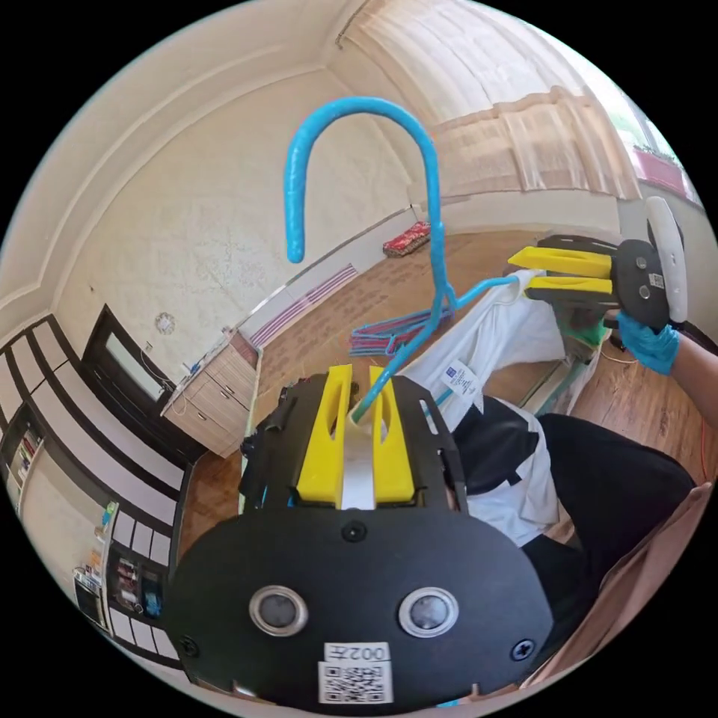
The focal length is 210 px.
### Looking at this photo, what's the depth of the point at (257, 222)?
171.5 centimetres

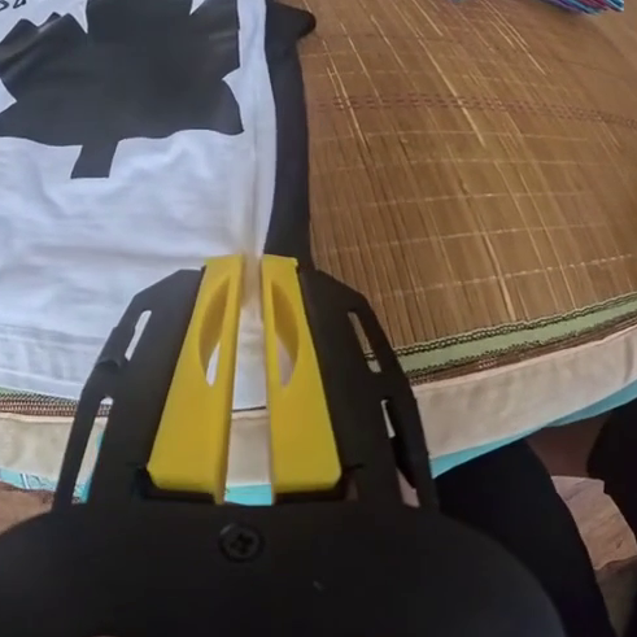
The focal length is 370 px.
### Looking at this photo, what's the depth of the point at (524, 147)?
26.9 centimetres

